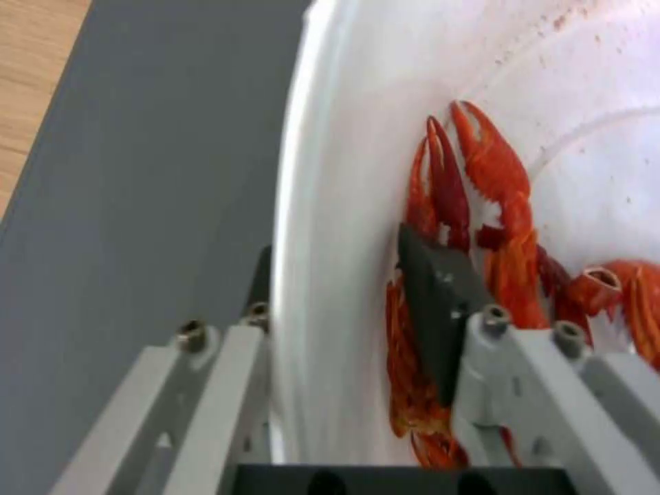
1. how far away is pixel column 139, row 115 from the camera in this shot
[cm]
16.7 centimetres.
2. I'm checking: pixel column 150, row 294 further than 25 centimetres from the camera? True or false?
False.
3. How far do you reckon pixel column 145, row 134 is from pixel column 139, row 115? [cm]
0.9 centimetres.
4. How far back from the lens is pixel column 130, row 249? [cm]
15.1 centimetres.
